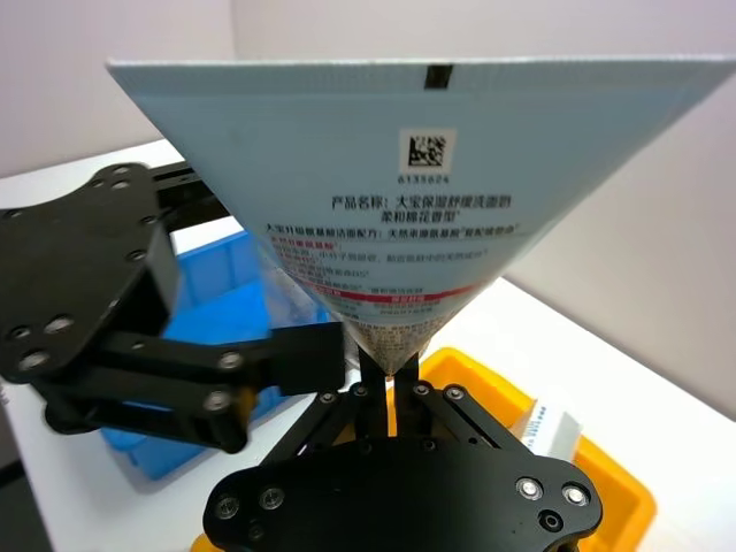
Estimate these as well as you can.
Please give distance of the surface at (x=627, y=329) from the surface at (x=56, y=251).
0.489 meters

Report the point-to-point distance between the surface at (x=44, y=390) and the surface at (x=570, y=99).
0.114 meters

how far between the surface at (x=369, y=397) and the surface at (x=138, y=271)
0.076 meters

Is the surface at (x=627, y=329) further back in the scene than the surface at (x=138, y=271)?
yes

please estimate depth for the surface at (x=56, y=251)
0.118 meters

